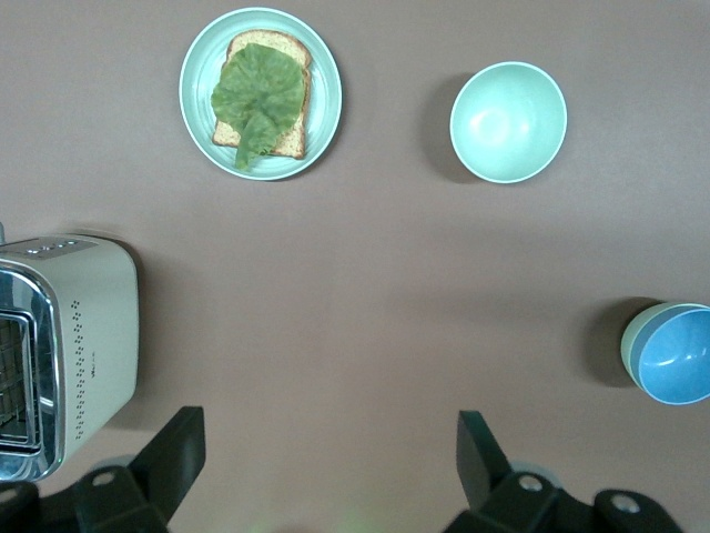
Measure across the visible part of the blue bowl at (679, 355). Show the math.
Real span: about 13.1 cm
Edge pixels: (665, 303), (665, 403)
Span in the image = 403 - 303 = 100 px
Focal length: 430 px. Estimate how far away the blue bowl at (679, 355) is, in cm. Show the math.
Distance = focal length * real span / span in the image = 430 * 13.1 / 100 = 56.3 cm
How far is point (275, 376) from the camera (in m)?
0.63
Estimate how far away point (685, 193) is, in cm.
56.1
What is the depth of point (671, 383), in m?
0.58
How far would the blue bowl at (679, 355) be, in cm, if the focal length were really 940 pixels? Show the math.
Distance = focal length * real span / span in the image = 940 * 13.1 / 100 = 123.1 cm
